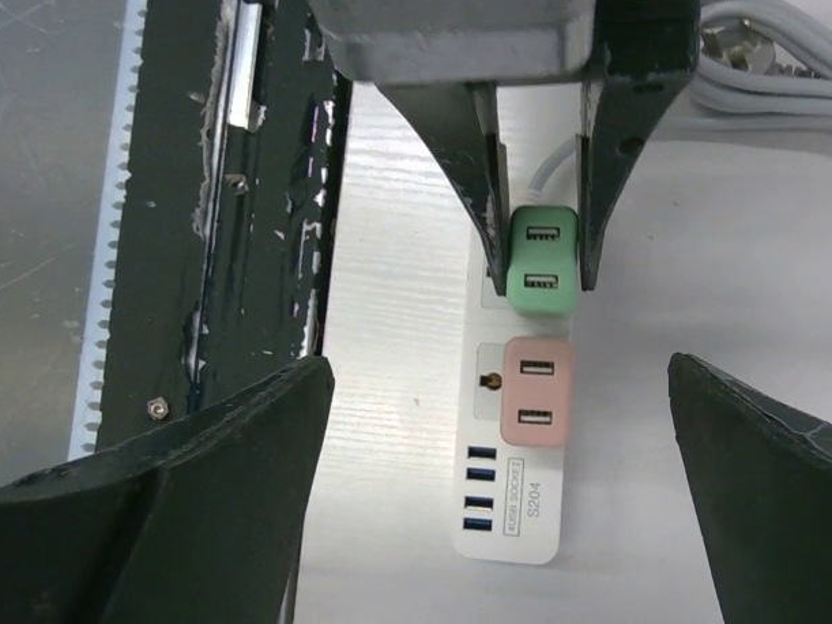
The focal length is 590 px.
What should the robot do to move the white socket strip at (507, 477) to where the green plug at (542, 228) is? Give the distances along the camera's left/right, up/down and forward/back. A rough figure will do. 0.01 meters to the right, 0.10 meters up, 0.04 meters back.
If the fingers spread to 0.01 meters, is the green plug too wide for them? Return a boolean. True
